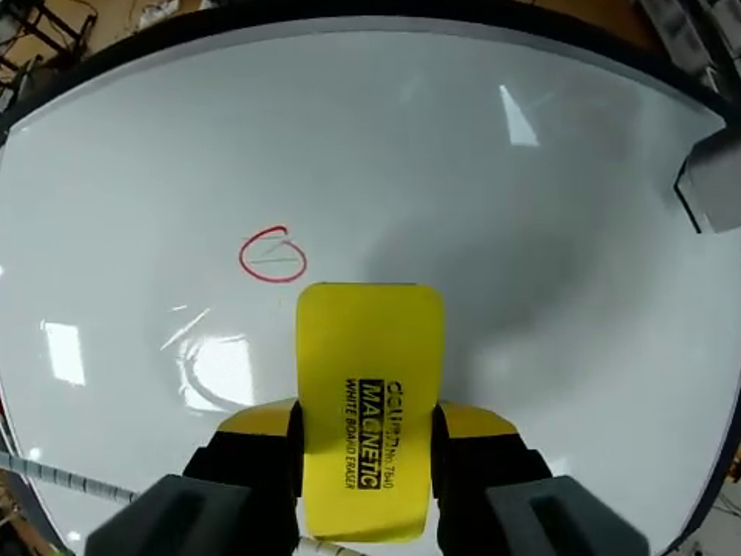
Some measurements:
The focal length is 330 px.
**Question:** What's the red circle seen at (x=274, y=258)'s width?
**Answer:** 0.031 metres

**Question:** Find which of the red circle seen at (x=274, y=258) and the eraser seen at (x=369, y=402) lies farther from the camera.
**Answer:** the red circle

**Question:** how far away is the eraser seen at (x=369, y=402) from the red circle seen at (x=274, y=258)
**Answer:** 0.103 metres

